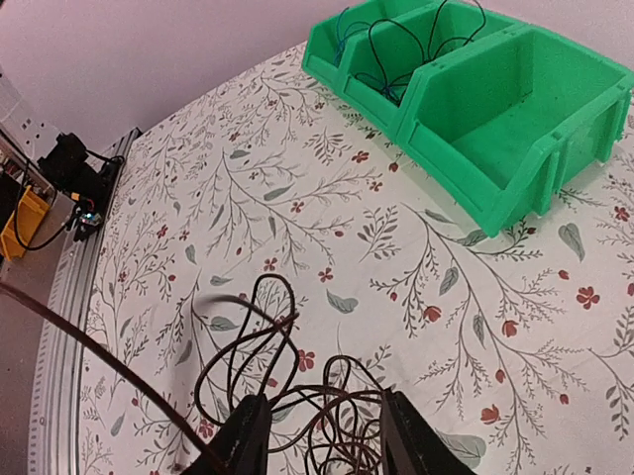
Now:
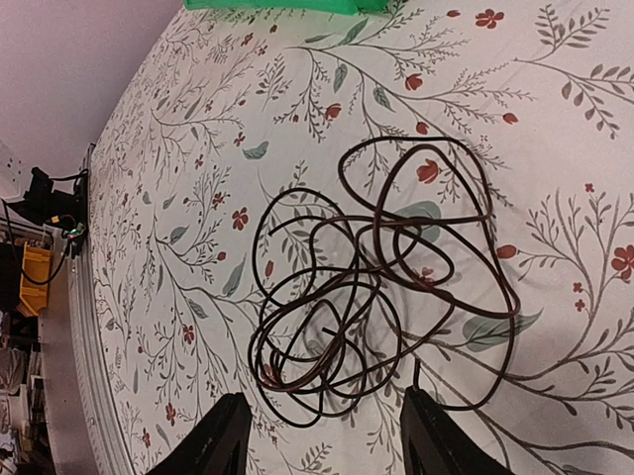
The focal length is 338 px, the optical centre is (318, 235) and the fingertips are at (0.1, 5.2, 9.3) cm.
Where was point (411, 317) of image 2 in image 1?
out of view
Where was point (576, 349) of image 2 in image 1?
out of view
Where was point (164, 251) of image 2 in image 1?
[200, 330]
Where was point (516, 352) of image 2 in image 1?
out of view
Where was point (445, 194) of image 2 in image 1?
[494, 438]
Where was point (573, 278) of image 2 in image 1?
out of view
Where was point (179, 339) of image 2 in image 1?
[193, 426]
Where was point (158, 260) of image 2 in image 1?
[187, 332]
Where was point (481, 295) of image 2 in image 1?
out of view
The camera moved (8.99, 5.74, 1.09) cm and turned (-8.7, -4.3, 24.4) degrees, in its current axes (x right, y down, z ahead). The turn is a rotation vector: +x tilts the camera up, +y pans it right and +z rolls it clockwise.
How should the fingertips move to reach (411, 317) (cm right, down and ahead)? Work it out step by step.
In image 1: out of view, so can't triangulate
Estimated depth ≈ 13.9 cm
Right of the camera ≈ 4.0 cm
Down from the camera ≈ 3.5 cm
Offset = (right, down, depth) - fingertips = (4.0, 3.5, 13.9) - (0.1, 5.2, 9.3) = (3.9, -1.7, 4.6) cm
If I closed now, would that point be between the fingertips? no
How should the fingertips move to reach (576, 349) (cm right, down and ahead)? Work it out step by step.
In image 1: out of view, so can't triangulate
Estimated depth ≈ 9.5 cm
Right of the camera ≈ 9.5 cm
Down from the camera ≈ 4.2 cm
Offset = (right, down, depth) - fingertips = (9.5, 4.2, 9.5) - (0.1, 5.2, 9.3) = (9.4, -1.0, 0.2) cm
If I closed now, would that point be between the fingertips? no
